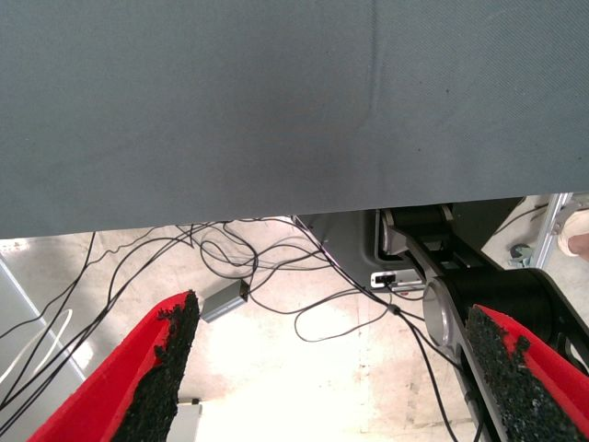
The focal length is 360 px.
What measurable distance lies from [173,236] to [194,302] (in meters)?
1.25

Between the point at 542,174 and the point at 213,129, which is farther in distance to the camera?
the point at 542,174

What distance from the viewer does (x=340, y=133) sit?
227mm

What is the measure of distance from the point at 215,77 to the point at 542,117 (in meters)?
0.20

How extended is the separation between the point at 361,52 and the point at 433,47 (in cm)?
4.1

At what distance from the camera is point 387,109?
0.22 meters

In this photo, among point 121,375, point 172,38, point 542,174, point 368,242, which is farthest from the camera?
point 368,242

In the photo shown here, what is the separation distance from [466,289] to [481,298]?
0.080 ft

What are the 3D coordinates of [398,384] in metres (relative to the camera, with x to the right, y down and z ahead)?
(0.504, 0.828, 1.844)

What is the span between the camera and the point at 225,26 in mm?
191

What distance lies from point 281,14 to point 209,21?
38 millimetres

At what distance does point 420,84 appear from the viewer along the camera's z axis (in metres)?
0.21

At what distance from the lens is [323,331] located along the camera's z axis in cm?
159.9

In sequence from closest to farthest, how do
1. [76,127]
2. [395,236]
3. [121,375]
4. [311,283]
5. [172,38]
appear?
1. [121,375]
2. [172,38]
3. [76,127]
4. [395,236]
5. [311,283]

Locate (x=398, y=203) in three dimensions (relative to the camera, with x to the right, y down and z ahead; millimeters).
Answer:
(70, -15, 257)

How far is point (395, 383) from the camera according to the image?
6.029 ft

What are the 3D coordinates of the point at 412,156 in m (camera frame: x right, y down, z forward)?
(0.074, -0.045, 0.237)

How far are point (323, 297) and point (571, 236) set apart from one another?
0.93m

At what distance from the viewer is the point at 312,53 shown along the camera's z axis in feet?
0.66

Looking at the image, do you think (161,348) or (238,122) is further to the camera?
(238,122)

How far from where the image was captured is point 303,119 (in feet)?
0.72

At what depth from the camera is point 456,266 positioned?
0.76 meters

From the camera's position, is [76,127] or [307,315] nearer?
[76,127]
